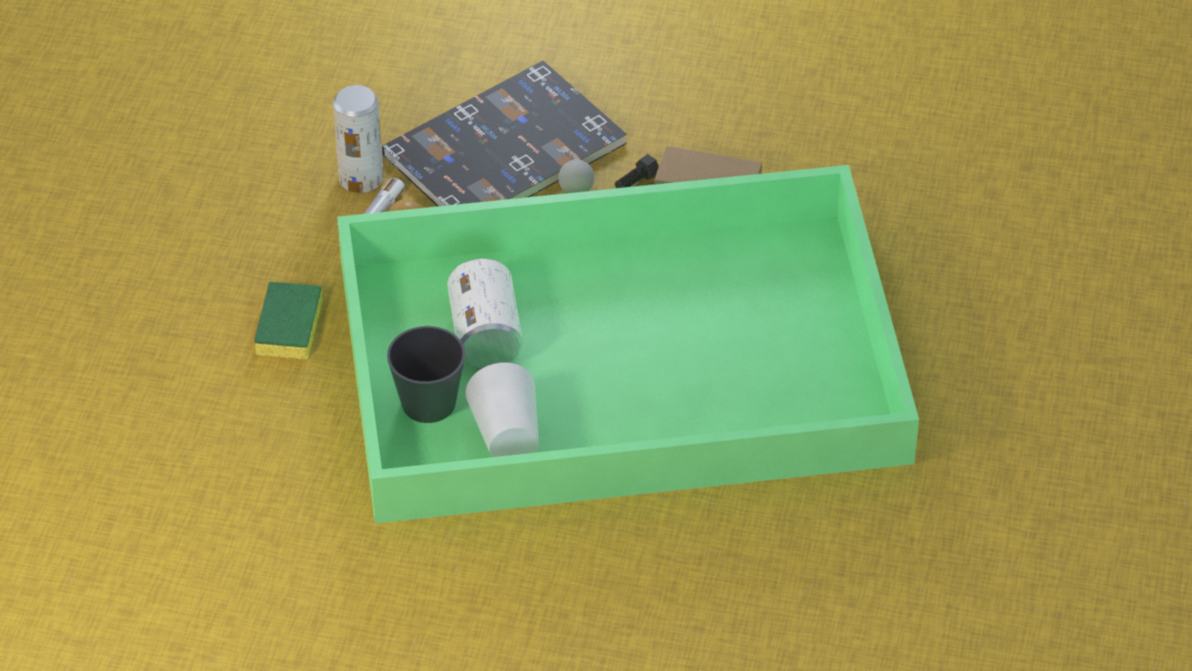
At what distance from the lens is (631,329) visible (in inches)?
154.48

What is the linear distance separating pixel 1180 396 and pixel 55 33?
4.805 feet

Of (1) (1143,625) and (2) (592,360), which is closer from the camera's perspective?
(1) (1143,625)

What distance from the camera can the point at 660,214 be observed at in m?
4.001

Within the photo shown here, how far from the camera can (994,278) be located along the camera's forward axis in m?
3.983

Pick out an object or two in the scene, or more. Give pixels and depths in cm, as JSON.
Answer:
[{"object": "sponge", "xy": [288, 320], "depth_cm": 390.1}, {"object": "bolt", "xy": [639, 172], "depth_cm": 407.5}]

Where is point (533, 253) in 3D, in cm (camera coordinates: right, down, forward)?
(-7.3, -9.6, 400.6)

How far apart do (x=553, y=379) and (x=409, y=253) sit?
252 millimetres

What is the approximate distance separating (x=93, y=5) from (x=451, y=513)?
3.141 ft

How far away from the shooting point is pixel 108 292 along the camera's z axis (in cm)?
396.6

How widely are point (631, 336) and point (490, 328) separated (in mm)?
181

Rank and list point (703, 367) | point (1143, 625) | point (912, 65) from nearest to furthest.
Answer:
point (1143, 625) < point (703, 367) < point (912, 65)

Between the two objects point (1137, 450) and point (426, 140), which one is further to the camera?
point (426, 140)

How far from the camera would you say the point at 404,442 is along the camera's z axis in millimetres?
3807

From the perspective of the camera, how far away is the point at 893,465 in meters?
3.787

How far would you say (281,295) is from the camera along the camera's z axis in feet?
12.884

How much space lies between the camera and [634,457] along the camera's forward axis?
12.183 feet

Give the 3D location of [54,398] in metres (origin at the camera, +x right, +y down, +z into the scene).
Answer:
(-0.611, 0.072, 3.855)
